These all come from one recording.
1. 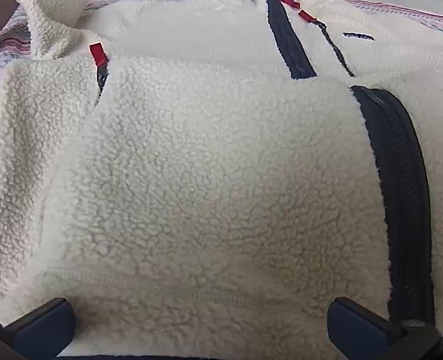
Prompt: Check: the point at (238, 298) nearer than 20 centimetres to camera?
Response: yes

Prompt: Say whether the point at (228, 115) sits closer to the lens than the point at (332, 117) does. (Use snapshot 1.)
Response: no

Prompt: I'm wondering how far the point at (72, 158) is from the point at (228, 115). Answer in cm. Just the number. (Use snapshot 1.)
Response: 9.2

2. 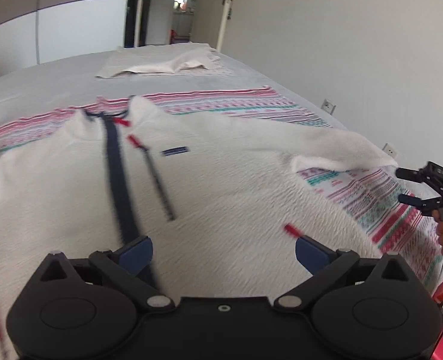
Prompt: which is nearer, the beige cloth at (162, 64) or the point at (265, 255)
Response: point at (265, 255)

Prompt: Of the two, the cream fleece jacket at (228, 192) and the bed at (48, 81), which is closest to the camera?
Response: cream fleece jacket

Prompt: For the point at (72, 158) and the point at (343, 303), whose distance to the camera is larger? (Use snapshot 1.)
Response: point at (72, 158)

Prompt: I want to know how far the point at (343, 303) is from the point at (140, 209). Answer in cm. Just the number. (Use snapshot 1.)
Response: 10.4

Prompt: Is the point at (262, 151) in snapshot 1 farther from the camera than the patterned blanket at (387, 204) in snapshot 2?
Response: no

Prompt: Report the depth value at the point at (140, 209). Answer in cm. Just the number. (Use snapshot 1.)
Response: 18.3

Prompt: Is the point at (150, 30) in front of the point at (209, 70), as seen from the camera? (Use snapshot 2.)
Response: no

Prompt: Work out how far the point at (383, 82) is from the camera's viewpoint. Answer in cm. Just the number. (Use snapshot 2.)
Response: 88.7

